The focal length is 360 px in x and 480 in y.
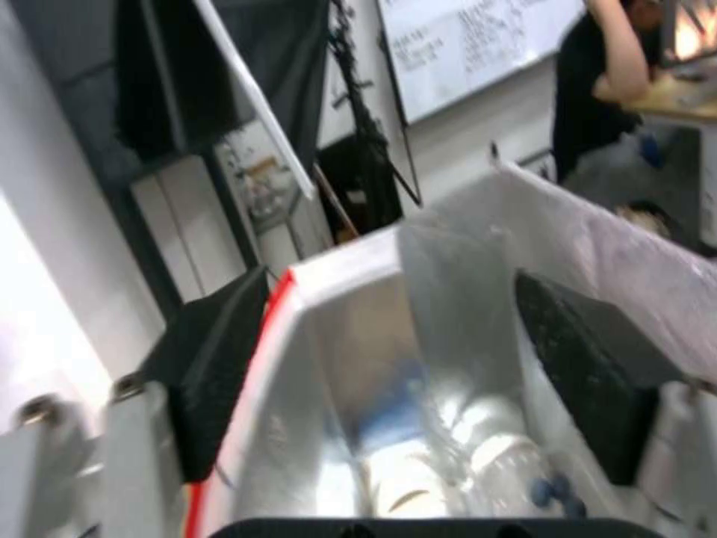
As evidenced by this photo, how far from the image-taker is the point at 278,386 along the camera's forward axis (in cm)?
26.9

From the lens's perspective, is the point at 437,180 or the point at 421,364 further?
the point at 437,180

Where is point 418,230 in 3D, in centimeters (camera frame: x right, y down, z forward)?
(5.2, -2.9, 32.4)

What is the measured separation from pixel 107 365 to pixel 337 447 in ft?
2.044

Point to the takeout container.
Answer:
[479, 464]

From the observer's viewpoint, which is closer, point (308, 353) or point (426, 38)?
point (308, 353)

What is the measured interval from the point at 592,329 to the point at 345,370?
0.872ft

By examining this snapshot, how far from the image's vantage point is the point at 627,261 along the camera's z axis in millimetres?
210

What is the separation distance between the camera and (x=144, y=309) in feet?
2.795

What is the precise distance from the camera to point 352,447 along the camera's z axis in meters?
0.368

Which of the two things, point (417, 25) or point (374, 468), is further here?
point (417, 25)

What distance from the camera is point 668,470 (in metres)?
0.074

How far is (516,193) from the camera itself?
30.3cm

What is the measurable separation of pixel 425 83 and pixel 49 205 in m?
2.141

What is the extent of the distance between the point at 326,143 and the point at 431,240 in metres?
2.311

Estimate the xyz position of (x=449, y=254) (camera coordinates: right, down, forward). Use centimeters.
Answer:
(8.1, -1.4, 33.1)

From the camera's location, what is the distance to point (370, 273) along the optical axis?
0.328m

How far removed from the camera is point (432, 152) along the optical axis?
2623 millimetres
